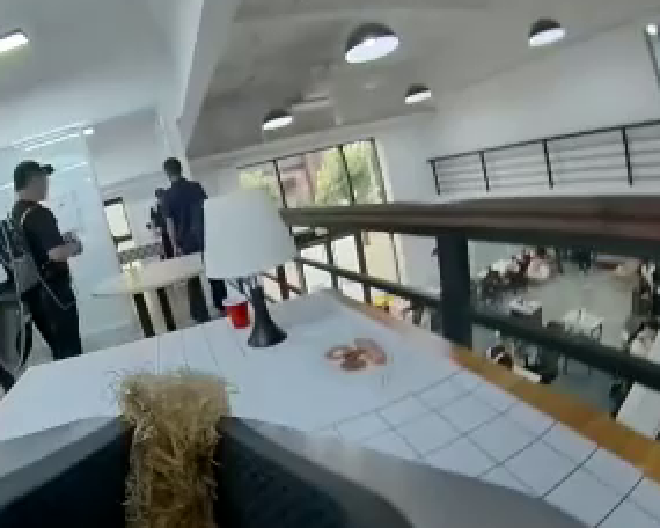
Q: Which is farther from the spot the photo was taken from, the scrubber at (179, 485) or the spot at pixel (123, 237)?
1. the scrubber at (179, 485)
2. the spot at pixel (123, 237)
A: 2
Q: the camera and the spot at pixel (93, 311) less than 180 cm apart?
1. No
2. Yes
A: 1
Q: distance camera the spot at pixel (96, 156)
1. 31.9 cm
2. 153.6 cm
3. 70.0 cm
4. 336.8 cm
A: 4
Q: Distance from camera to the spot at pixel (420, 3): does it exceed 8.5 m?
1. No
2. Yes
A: 1
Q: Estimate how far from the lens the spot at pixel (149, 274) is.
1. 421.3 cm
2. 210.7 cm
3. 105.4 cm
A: 2
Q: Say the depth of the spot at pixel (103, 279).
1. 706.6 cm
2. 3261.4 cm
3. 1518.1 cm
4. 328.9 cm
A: 4
